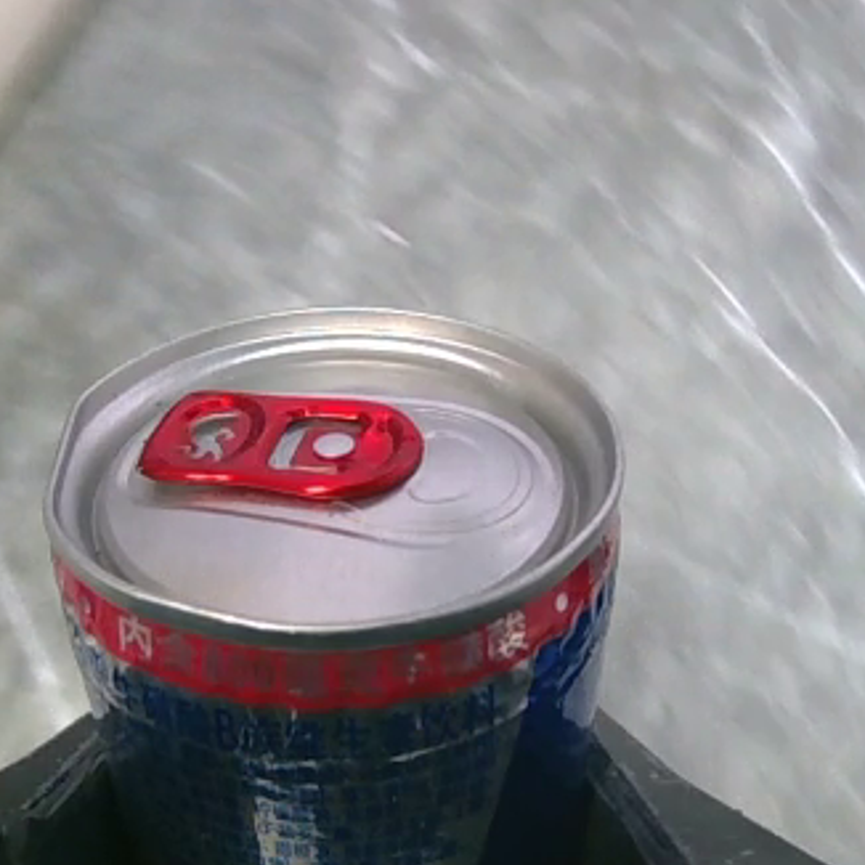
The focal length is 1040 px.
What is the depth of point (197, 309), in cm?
31.9
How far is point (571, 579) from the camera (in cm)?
8.6
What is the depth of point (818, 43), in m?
0.391
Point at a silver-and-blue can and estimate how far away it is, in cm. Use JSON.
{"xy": [335, 526], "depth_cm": 8.6}
